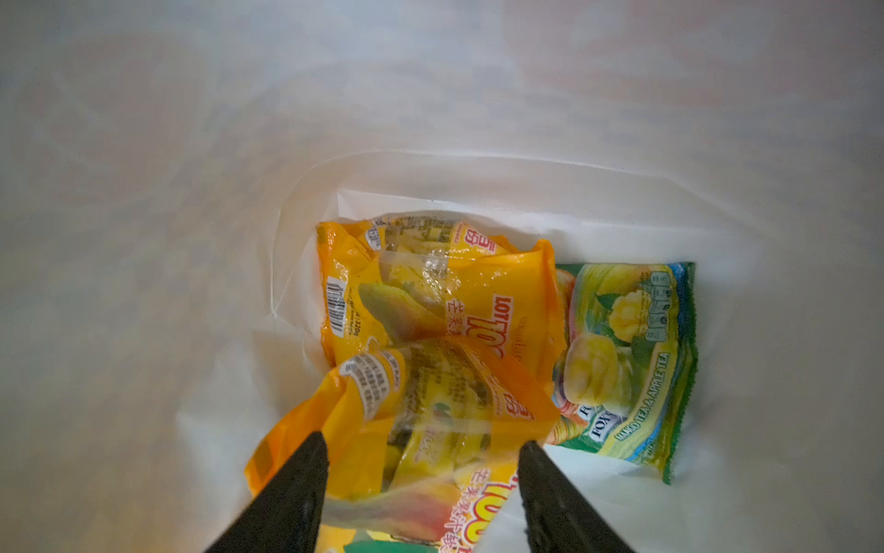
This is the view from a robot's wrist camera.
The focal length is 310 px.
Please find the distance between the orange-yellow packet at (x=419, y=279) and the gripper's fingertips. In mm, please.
It's 112 millimeters.
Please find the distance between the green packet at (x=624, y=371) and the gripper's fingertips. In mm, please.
It's 152 millimeters.
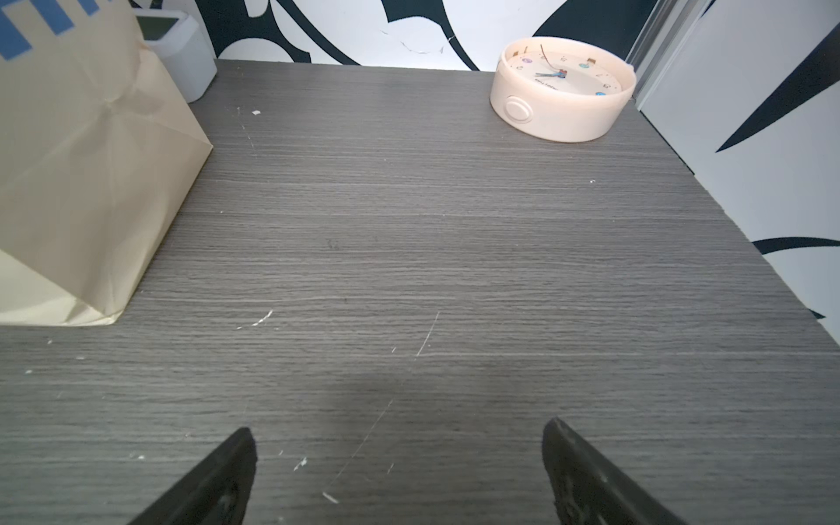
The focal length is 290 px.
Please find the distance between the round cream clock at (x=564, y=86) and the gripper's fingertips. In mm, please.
It's 310 millimeters.
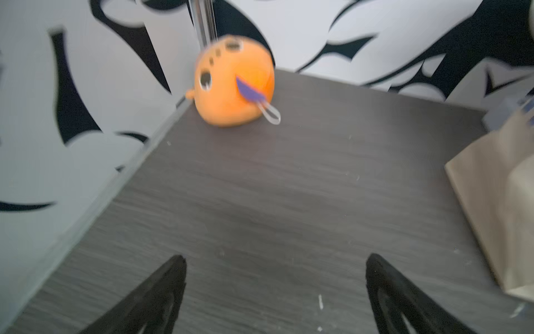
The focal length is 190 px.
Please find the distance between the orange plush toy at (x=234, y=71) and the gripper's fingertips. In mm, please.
It's 197 millimeters.
